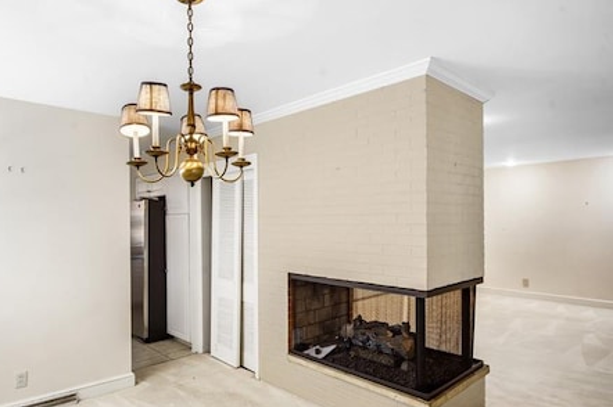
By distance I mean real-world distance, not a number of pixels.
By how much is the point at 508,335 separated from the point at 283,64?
4.64 m

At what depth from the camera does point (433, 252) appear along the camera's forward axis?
110 inches

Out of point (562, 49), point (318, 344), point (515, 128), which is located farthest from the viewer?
point (515, 128)

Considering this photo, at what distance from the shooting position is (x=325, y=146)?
3.35m

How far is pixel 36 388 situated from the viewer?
3.07 meters

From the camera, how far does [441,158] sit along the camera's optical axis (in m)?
2.92

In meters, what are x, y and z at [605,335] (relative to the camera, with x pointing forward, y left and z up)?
(5.49, -3.77, -1.71)

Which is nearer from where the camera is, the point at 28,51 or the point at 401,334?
the point at 28,51

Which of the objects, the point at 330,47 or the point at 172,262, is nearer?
the point at 330,47

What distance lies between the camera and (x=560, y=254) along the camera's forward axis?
7450 mm

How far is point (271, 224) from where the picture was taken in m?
3.76

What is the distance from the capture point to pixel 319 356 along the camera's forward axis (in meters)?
3.29

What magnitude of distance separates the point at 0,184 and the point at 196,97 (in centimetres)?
167

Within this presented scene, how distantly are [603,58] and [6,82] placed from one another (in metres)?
4.05

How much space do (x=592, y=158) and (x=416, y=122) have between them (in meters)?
5.86

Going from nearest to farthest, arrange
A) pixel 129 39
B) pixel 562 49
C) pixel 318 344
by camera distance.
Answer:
pixel 129 39
pixel 562 49
pixel 318 344

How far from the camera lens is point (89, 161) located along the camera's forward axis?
3525mm

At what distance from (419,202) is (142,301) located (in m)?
3.77

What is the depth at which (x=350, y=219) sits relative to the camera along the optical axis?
3.14m

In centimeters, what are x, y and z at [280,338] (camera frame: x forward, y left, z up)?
(361, 24, -122)

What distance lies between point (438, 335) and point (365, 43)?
6.81ft

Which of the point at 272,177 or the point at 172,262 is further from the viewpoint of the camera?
the point at 172,262

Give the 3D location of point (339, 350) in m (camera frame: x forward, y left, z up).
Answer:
(3.33, -0.26, -1.22)
